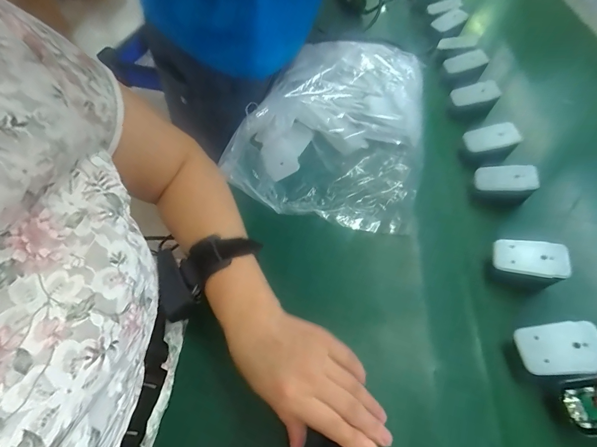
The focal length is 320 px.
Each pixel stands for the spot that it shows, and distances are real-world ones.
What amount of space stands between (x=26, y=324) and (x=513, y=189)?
489 mm

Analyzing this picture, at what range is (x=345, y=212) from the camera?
41.5cm

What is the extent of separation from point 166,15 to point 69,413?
0.452m

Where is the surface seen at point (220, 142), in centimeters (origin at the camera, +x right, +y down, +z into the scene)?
(-13.0, -13.5, 53.8)

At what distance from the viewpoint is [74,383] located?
159 mm

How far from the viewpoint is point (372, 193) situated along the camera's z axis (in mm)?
428

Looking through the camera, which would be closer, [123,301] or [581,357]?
[123,301]

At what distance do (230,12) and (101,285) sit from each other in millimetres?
363

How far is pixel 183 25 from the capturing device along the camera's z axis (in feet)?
1.383

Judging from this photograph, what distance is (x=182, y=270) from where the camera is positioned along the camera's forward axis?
1.022 ft

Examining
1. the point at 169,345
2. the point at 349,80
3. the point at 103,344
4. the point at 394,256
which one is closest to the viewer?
the point at 103,344

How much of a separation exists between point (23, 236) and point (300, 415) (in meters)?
0.213

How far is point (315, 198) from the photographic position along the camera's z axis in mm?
429

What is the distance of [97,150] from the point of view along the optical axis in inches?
8.65

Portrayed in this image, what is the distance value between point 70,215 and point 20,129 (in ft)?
0.176

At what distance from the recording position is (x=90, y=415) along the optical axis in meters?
0.171

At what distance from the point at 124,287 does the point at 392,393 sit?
0.265 metres

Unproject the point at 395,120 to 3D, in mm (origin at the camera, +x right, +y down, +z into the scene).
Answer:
(134, -142, 449)

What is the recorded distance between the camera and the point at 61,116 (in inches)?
7.01

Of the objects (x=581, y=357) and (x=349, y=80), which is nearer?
(x=581, y=357)

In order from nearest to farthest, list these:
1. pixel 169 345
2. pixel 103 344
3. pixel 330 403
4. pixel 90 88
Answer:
pixel 103 344
pixel 90 88
pixel 330 403
pixel 169 345

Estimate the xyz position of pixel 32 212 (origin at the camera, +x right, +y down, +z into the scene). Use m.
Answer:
(-0.140, -0.006, 0.170)

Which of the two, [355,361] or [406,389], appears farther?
[406,389]
